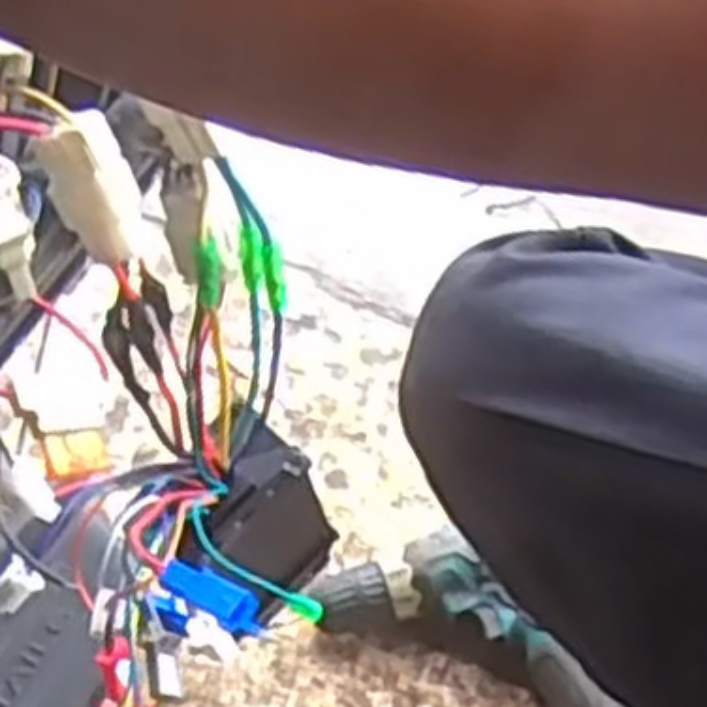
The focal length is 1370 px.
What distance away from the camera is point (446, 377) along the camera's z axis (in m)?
0.555

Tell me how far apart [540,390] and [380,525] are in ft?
1.237

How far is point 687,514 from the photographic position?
1.586 ft

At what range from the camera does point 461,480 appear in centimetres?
56.8

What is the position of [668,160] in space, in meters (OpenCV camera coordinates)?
(0.054, -0.032, 0.238)

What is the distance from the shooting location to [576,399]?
52.2 centimetres

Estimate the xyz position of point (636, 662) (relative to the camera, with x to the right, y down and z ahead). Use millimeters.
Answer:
(107, 117, 511)

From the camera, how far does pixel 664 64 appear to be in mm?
221

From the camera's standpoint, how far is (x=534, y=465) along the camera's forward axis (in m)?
0.525

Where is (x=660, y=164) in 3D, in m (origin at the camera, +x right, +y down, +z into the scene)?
(0.053, -0.032, 0.239)

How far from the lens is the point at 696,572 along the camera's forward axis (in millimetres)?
481

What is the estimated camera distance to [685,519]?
484mm

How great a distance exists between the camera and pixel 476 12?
0.217 meters

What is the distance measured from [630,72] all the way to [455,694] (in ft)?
2.147
